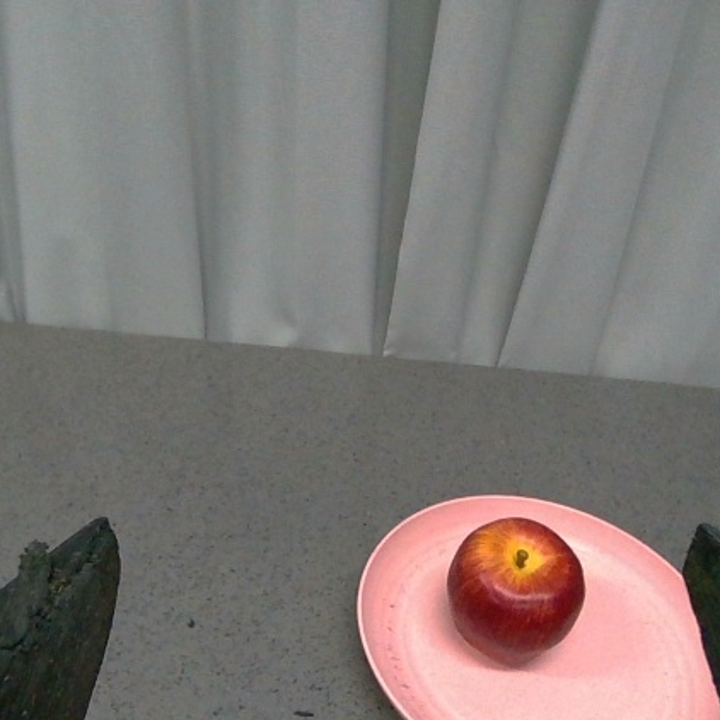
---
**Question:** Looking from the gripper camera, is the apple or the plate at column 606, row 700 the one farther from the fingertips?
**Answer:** the plate

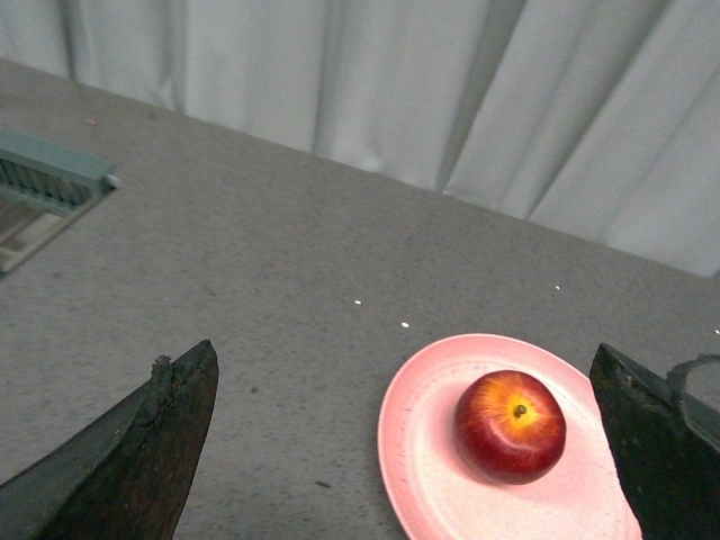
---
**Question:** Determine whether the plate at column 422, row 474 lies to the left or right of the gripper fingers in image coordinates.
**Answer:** right

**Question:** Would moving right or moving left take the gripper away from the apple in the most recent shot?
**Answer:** left

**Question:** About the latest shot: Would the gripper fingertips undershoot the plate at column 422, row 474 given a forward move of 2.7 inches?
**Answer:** yes

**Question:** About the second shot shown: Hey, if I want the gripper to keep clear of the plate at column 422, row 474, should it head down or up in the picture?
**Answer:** up

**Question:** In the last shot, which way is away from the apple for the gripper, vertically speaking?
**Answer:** up

